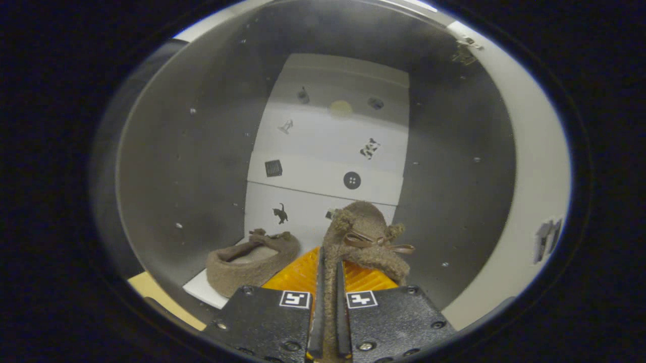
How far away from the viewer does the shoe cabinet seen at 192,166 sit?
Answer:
0.154 m.
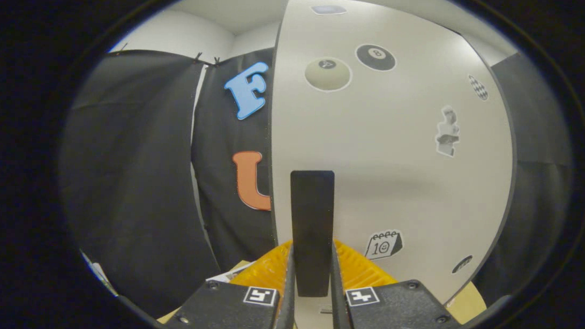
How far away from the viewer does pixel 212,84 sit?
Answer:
0.961 m.
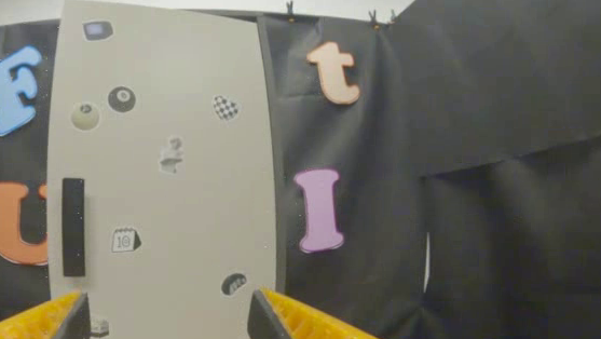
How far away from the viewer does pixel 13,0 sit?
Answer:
1.082 m.
